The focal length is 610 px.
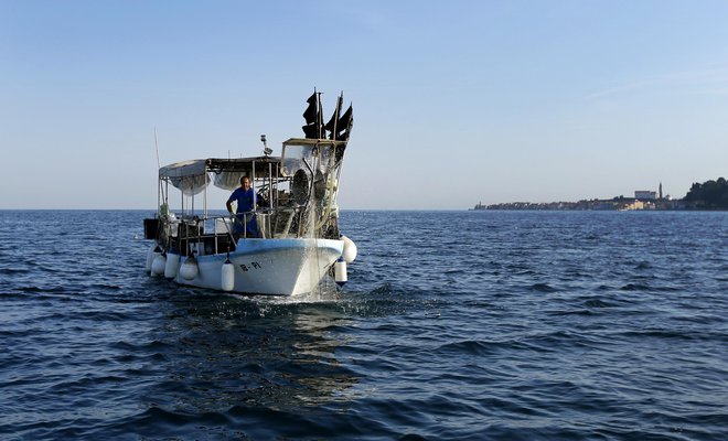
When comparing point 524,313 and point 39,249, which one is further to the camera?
point 39,249

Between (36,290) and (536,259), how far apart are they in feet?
77.6

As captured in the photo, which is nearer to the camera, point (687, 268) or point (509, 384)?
point (509, 384)

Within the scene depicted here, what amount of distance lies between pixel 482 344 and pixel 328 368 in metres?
3.43

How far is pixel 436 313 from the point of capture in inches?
631

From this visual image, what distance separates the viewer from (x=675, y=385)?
9781mm

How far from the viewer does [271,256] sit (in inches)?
634

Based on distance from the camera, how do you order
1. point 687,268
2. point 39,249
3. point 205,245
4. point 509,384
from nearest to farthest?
point 509,384 < point 205,245 < point 687,268 < point 39,249

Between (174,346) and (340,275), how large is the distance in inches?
263

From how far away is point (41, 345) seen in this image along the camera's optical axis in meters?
12.4

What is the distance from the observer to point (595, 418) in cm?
836

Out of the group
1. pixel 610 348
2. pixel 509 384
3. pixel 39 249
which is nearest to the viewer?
pixel 509 384

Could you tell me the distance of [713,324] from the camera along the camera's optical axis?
1468 cm

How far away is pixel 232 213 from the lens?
17.8 m

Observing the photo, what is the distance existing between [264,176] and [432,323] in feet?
26.2

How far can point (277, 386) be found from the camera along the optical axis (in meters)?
9.82

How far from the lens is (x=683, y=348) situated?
40.1 feet

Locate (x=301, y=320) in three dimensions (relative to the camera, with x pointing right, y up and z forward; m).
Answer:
(-1.50, -2.40, 14.78)

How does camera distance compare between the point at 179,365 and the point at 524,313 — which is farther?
the point at 524,313

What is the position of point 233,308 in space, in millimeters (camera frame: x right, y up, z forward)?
(-3461, -2322, 16250)

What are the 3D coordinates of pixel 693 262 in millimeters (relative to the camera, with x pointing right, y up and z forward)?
(16734, -2158, 31188)

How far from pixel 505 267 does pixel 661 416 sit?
798 inches

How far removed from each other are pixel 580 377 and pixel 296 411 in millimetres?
4829
